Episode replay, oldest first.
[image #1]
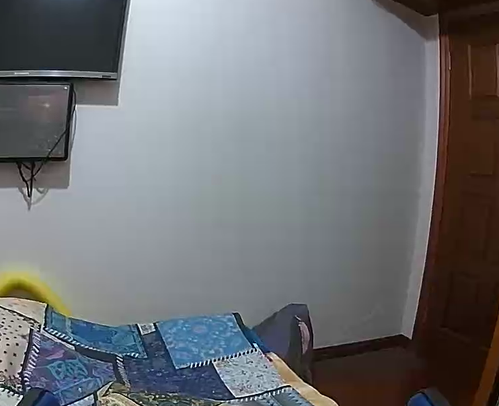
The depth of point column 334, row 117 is 2.0 meters.
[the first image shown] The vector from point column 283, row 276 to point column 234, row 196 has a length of 0.4 meters.
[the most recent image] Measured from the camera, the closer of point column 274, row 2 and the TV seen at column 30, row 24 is the TV seen at column 30, row 24.
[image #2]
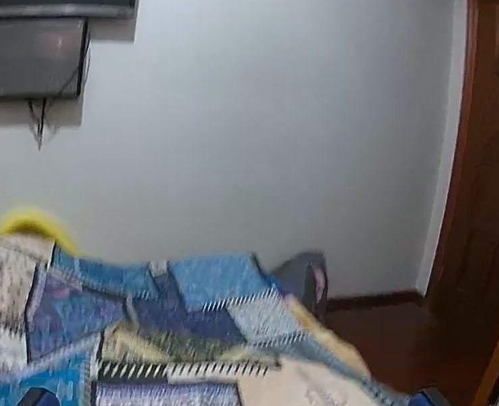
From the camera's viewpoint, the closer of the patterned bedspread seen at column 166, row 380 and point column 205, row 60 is the patterned bedspread seen at column 166, row 380.
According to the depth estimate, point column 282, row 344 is 0.7 meters from the camera.
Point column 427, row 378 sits 1.6 meters from the camera.
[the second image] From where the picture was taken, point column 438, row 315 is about 2.1 meters away.
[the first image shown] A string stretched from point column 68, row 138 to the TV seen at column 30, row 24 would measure 0.5 meters.
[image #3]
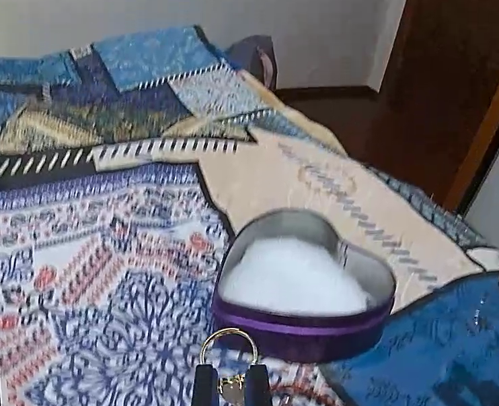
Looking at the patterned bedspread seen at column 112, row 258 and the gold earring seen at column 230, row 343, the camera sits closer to the gold earring.
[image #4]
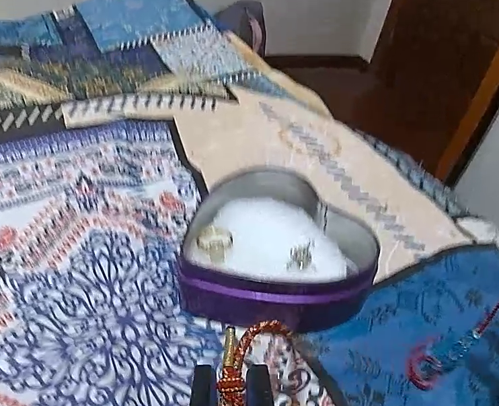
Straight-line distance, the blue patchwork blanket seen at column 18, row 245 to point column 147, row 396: 0.1 meters.
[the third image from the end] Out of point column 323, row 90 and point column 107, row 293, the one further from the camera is point column 323, row 90.
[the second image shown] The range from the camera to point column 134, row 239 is 1.6 meters.
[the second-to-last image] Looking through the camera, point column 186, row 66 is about 0.7 meters away.
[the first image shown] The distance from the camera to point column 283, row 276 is 1.9 meters.
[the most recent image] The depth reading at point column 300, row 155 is 0.3 meters.
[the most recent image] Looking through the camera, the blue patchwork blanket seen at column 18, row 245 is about 0.2 meters away.
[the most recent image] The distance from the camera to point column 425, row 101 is 1.9 meters.
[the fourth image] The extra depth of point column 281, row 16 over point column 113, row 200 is 1.5 meters.
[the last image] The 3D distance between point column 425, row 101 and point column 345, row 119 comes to 0.5 meters.
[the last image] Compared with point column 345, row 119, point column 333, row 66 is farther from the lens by 0.4 meters.
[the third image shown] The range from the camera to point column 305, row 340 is 0.2 meters.
